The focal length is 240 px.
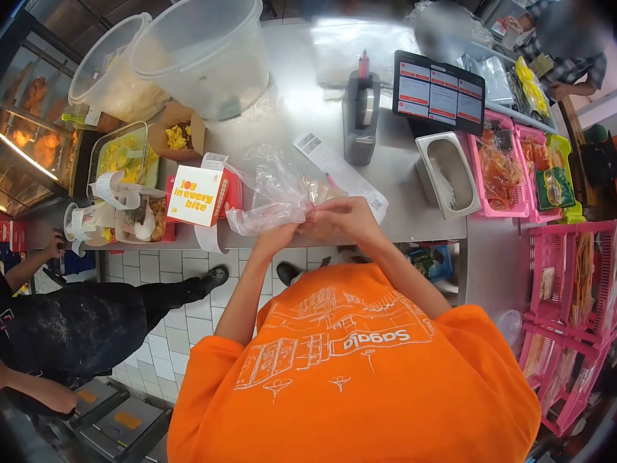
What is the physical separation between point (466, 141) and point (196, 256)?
57.16 inches

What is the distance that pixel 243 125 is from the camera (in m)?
0.53

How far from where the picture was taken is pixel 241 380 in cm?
20.5

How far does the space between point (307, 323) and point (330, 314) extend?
0.113 ft

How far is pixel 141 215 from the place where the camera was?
0.45 m

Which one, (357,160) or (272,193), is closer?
(272,193)

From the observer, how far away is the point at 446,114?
17.09 inches

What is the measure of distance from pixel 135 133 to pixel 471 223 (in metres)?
0.94

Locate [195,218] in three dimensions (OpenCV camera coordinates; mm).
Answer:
(-213, -25, 412)

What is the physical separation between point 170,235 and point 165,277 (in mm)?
1062

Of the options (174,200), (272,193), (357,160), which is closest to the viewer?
(272,193)

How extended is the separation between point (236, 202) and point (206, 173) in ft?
0.31

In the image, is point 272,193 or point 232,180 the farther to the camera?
point 232,180

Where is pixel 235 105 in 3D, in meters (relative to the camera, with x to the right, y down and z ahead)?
(-0.184, -0.319, 0.519)

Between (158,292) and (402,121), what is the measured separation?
1277 millimetres

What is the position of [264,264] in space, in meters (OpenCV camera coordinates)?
(-0.072, 0.055, 0.384)

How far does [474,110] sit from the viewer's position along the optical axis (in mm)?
414

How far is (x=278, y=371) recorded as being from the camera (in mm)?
210

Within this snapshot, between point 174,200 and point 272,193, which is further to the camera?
point 174,200

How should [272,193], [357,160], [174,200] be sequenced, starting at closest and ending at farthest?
[272,193] < [174,200] < [357,160]

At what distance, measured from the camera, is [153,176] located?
1.660ft

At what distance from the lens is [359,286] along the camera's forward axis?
0.38 metres

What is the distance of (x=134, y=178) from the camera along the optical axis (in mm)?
508
